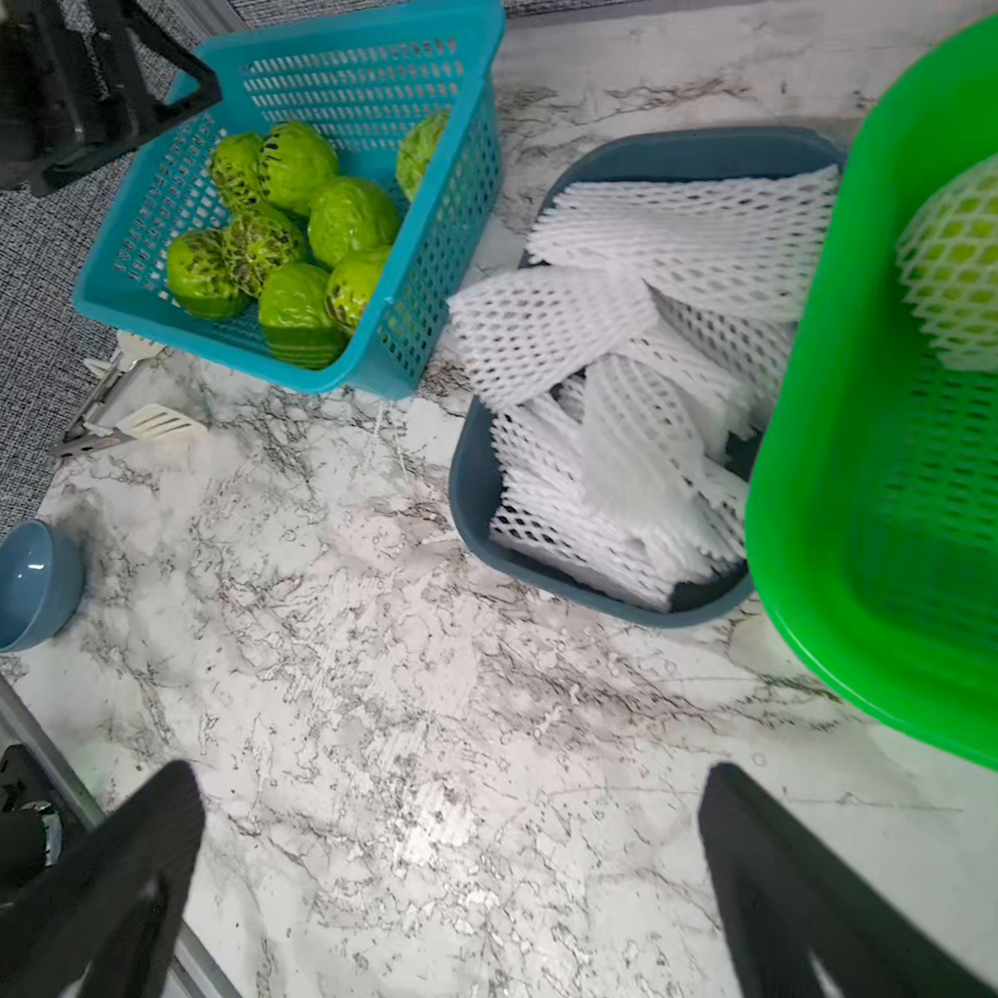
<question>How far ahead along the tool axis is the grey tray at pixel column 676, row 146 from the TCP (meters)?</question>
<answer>0.297 meters.</answer>
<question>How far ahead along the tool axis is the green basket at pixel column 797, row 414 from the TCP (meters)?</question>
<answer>0.144 meters.</answer>
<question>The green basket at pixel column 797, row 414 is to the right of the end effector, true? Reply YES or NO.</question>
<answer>YES.</answer>
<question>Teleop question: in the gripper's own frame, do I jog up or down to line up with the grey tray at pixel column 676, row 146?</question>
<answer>Up.</answer>
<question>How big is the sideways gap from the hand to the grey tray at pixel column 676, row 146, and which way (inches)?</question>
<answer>4.7 inches right.</answer>
